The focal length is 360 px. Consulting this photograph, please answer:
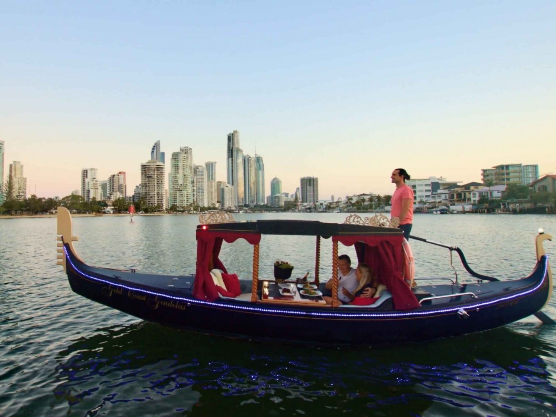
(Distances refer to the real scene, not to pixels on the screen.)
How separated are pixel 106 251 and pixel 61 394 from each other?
974 inches

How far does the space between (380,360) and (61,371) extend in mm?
6328

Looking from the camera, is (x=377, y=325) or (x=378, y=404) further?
(x=377, y=325)

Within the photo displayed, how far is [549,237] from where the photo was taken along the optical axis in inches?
324

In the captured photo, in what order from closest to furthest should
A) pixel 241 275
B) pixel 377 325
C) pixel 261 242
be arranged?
pixel 377 325
pixel 241 275
pixel 261 242

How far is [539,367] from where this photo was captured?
7.04 meters

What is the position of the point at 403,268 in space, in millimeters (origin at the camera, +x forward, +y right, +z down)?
(7703, 2741, 1302)

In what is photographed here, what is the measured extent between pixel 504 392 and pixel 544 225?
5649cm

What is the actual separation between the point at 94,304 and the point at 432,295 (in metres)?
10.5

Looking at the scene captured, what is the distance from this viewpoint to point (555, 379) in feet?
21.7

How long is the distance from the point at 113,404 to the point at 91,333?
3981 mm

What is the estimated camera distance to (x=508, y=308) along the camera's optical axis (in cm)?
780

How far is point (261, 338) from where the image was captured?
756cm

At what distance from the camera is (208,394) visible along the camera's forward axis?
604 centimetres

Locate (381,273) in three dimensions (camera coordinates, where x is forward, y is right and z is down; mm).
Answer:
(7840, 2289, 1444)

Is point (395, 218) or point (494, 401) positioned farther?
point (395, 218)

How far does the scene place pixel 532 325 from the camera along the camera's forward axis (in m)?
9.31

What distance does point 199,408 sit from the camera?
5.66 m

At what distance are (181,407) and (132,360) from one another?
88.1 inches

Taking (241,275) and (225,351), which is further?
(241,275)

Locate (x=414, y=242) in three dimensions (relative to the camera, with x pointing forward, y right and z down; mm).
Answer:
(35155, 13593, 3380)

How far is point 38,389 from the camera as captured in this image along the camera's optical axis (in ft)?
20.8

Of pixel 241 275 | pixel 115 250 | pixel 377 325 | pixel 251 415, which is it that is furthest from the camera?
pixel 115 250
